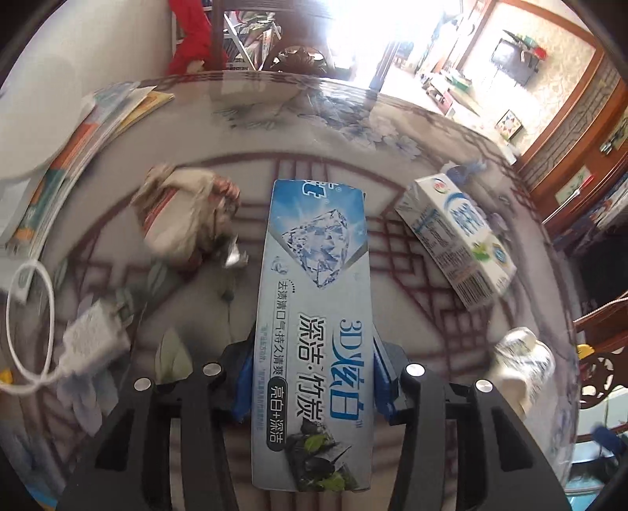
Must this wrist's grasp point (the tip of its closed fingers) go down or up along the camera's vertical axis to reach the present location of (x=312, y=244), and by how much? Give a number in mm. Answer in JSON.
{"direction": "up", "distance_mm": 44}

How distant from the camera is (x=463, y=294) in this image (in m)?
0.165

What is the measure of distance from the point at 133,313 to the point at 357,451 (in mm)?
146

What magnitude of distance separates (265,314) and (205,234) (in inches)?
2.32

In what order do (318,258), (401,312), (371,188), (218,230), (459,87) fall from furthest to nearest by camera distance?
(459,87) > (371,188) > (401,312) > (218,230) > (318,258)

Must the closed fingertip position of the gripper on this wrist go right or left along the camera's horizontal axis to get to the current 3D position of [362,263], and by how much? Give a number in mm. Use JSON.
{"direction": "right", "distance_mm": 21}

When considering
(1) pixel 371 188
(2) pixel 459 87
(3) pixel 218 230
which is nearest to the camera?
(3) pixel 218 230

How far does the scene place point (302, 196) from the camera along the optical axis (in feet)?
0.382

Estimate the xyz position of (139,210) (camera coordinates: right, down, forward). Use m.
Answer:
(-0.094, -0.029, 0.102)

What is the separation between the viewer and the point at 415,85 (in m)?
2.675

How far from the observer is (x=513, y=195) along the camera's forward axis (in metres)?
0.296

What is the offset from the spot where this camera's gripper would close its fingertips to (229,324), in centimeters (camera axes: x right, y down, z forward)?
(-4.9, 0.0, 0.2)

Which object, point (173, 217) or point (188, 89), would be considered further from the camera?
point (188, 89)

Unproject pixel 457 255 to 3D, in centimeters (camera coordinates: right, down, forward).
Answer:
(10.7, -0.7, 15.9)

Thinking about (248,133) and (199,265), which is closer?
(199,265)

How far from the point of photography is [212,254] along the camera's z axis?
149 millimetres

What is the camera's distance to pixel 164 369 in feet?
0.364

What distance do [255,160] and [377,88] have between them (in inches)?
17.11

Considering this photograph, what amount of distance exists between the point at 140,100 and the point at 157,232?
0.282 metres

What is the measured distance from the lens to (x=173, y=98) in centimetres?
22.8

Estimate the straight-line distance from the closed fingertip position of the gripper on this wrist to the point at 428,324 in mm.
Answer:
88

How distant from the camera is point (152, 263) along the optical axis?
13.6 cm

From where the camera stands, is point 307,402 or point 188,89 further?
point 188,89

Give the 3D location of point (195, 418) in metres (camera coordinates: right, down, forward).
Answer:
(-0.034, 0.044, 0.053)

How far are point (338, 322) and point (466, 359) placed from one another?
0.440 ft

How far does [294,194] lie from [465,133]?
17.70 inches

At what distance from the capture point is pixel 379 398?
0.259 feet
